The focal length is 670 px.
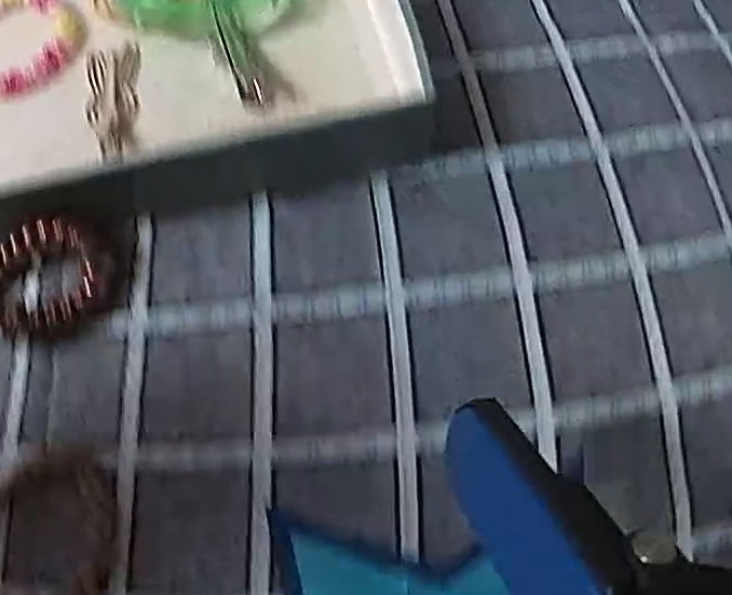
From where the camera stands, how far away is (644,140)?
8.53 inches

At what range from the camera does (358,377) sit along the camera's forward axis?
18.7cm

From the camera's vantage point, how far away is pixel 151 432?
0.181 m

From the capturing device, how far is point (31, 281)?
0.200m

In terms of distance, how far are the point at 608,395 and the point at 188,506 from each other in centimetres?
12.1

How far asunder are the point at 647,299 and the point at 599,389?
33mm

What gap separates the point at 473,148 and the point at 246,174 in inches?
3.01

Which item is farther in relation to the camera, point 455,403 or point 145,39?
point 145,39

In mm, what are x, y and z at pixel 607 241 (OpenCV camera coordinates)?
(78, -15, 202)

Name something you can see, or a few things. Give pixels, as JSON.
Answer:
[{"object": "pink-yellow bead bracelet", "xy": [16, 43]}, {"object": "brown bead bracelet", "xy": [32, 286]}]

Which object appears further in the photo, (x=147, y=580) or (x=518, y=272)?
(x=518, y=272)

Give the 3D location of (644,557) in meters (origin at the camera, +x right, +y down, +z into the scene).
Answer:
(0.039, 0.034, 0.078)

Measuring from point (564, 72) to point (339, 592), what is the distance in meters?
0.187

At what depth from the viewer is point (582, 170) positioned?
0.213 metres

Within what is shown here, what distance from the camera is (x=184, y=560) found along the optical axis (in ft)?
0.544

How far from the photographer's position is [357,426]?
0.594ft

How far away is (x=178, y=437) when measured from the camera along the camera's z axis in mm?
180

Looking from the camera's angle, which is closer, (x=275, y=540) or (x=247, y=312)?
(x=275, y=540)
